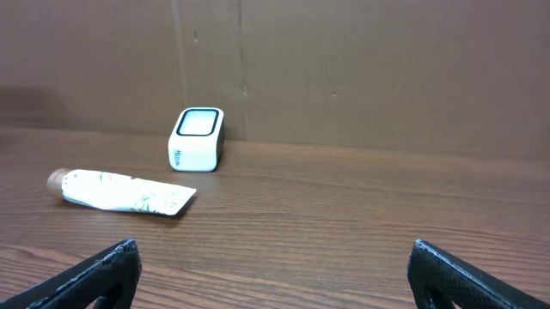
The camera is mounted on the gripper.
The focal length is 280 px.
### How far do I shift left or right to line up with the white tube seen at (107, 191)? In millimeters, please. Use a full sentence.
With respect to the gripper tips, the lateral displacement of the white tube seen at (107, 191) is 241mm left.

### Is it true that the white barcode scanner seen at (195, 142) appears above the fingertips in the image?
Yep.

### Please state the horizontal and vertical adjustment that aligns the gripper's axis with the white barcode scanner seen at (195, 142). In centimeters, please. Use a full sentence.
In the tool frame, pointing the fingers straight at the white barcode scanner seen at (195, 142) calls for a shift of 14.3cm left and 12.1cm down.

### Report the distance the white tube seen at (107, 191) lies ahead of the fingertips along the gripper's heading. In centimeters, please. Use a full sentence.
Looking down the gripper's axis, the fingertips are behind the white tube seen at (107, 191) by 26.9cm.

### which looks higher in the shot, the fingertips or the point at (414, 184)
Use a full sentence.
In the shot, the point at (414, 184) appears higher than the fingertips.

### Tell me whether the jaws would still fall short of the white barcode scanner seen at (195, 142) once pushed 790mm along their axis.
nope

